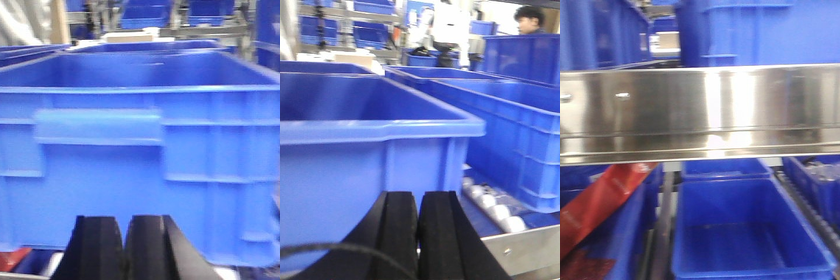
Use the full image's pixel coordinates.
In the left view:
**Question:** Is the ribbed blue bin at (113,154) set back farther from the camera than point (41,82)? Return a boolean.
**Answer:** False

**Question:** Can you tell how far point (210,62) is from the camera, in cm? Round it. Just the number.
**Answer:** 68

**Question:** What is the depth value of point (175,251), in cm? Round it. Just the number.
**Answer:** 9

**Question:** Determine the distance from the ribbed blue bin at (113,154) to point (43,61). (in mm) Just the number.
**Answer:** 336

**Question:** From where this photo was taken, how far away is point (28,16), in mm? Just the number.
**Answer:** 1371

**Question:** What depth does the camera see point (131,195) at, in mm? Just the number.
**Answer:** 323

